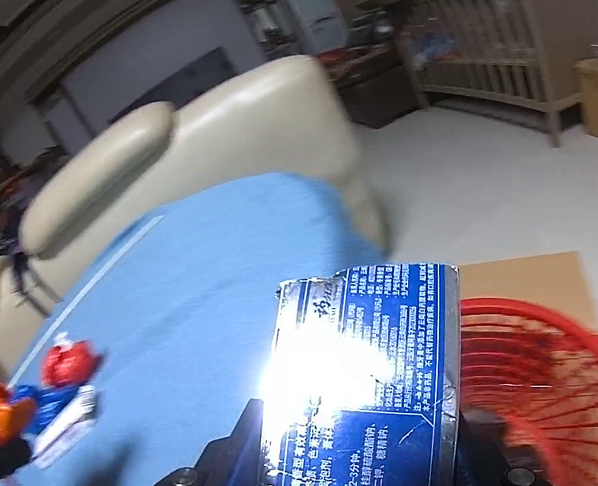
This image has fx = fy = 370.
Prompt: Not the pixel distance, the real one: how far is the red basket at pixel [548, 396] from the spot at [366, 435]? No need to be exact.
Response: 27 centimeters.

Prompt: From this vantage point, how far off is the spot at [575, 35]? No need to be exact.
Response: 113 centimeters.

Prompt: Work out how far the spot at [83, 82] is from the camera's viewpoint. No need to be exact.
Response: 386 centimeters.

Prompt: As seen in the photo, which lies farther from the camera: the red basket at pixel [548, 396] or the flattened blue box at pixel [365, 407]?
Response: The red basket.

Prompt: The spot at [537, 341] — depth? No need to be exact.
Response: 24 centimeters.

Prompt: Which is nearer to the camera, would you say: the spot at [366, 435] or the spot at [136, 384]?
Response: The spot at [366, 435].

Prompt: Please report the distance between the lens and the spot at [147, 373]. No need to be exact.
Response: 33 centimeters.

